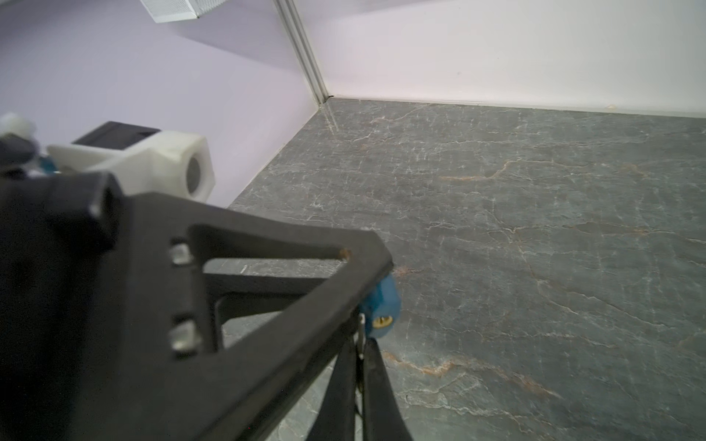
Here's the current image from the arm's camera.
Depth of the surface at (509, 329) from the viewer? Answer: 263 mm
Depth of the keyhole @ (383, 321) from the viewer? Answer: 91 mm
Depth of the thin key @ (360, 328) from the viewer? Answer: 90 mm
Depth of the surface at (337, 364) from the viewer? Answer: 78 mm
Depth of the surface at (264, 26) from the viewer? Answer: 583 mm
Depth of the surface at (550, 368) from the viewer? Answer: 236 mm
